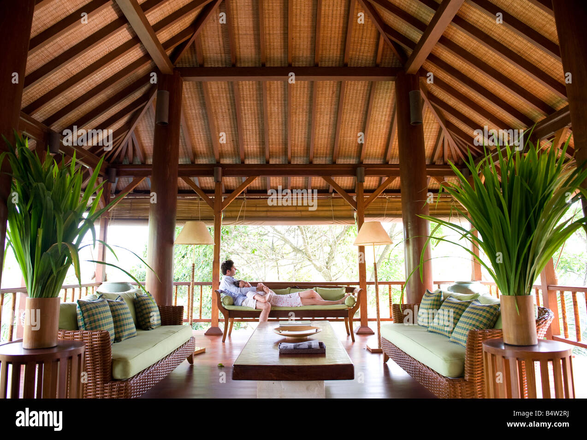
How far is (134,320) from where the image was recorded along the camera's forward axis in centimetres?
347

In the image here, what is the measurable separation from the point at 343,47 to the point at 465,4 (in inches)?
66.9

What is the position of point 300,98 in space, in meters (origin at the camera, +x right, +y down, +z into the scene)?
(0.12, -2.05, 6.45)

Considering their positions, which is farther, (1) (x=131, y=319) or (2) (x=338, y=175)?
(2) (x=338, y=175)

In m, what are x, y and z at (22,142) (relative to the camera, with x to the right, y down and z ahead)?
(-1.33, -0.38, 1.87)

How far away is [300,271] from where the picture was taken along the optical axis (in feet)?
40.5

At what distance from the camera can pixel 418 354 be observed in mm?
2763

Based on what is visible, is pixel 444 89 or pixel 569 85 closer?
pixel 569 85

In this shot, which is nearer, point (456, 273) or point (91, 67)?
point (91, 67)

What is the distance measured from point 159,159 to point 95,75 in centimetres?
148

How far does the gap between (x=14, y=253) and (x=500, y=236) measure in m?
2.29

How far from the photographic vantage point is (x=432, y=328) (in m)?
3.24

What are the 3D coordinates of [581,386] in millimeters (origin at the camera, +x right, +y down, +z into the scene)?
(2229, 1294, 2956)

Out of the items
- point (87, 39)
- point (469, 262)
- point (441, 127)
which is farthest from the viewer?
point (469, 262)

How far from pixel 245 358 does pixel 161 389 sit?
3.84 feet

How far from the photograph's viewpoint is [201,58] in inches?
211

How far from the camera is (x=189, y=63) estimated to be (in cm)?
544

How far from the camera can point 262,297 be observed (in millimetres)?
5233

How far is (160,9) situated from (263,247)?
28.0ft

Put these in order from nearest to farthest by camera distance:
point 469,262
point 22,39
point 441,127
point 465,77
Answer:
point 22,39 < point 465,77 < point 441,127 < point 469,262

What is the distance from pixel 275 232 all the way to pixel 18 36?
1033cm

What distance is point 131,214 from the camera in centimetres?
779

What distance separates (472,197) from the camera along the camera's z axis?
1744 millimetres
